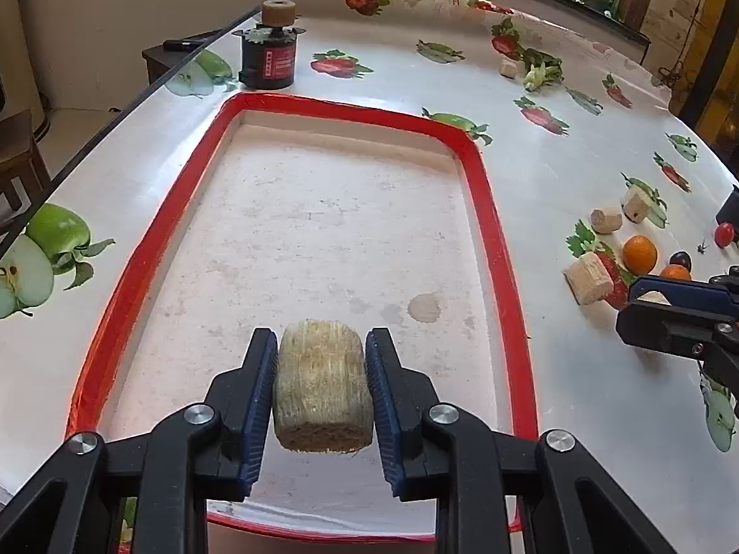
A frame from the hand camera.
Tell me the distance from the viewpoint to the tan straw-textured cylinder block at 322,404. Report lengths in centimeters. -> 9.4 cm
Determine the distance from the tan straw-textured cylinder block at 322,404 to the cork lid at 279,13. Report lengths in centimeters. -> 35.5 cm
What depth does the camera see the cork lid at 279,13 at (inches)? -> 13.1 in
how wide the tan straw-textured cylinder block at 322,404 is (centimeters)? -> 2.5 cm
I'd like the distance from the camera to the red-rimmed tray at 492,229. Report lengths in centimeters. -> 24.1 cm
